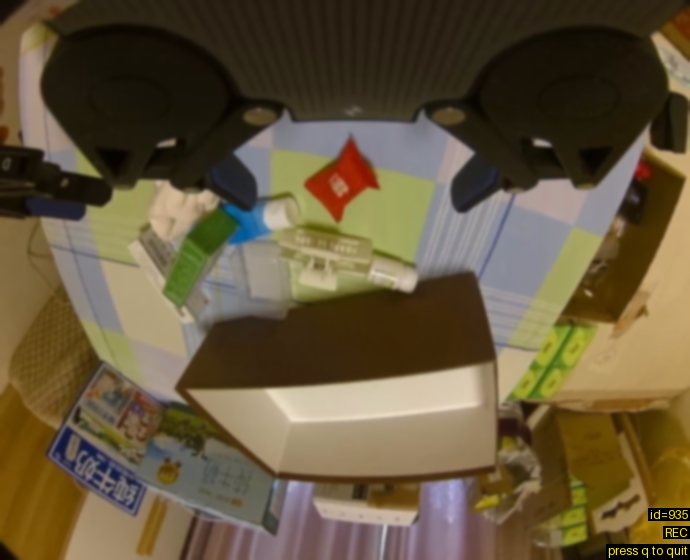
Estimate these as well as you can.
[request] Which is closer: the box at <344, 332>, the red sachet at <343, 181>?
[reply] the red sachet
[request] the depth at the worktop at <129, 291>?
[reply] 40.9 centimeters
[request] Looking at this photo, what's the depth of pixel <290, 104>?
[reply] 5.7 centimeters
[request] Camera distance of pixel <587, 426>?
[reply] 83.1 centimeters
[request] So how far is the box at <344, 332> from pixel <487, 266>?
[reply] 15.8 centimeters
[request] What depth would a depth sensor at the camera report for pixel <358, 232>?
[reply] 30.7 centimeters
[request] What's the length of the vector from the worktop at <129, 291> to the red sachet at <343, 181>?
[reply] 38.5 centimeters
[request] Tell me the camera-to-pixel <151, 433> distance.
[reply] 54.8 centimeters
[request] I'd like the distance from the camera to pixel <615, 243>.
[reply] 49.7 centimeters
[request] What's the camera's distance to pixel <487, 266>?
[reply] 30.7 centimeters
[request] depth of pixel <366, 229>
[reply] 30.3 centimeters
